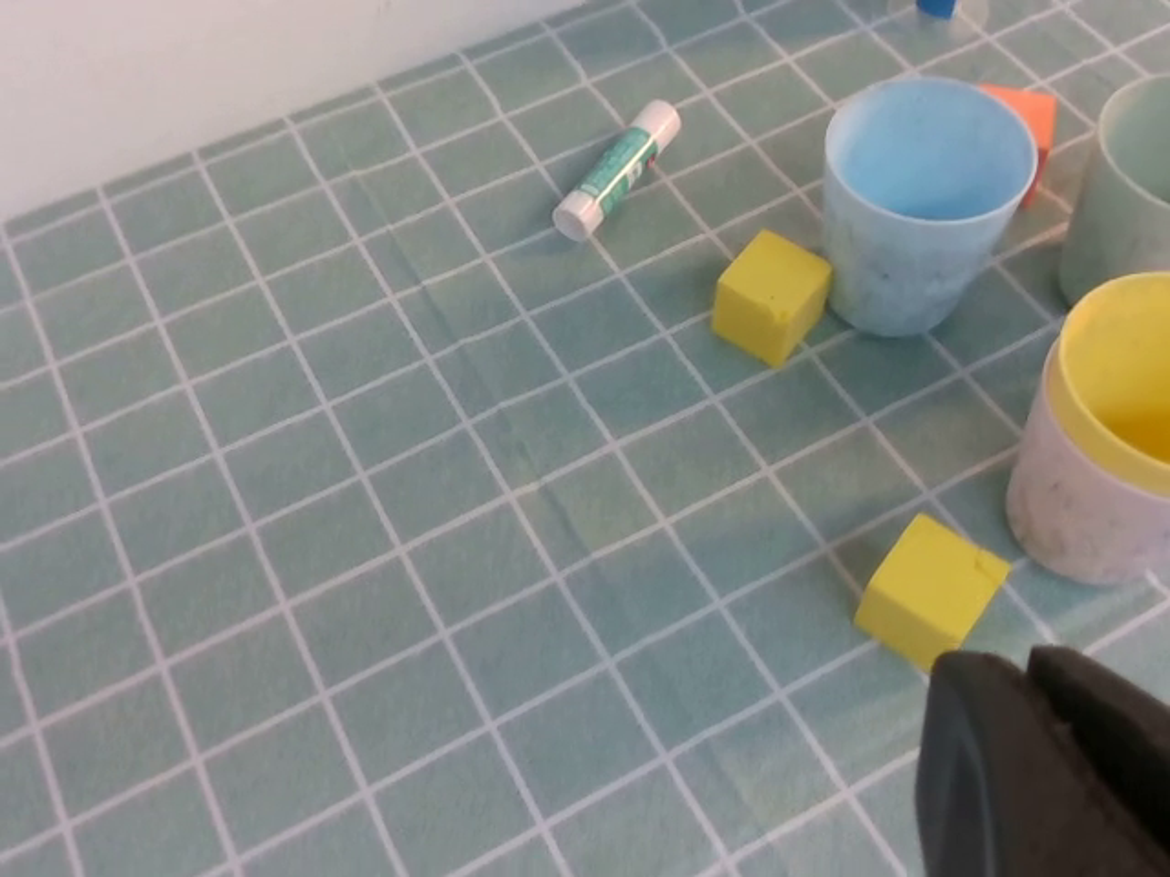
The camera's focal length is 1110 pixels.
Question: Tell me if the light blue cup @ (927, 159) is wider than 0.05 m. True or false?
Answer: true

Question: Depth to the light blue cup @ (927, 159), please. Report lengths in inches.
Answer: 18.5 in

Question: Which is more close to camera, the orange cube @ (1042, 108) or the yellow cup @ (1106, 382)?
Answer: the yellow cup

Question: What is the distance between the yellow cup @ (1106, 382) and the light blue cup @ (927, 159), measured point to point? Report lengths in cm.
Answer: 12.6 cm

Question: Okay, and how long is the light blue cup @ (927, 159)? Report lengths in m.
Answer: 0.101 m

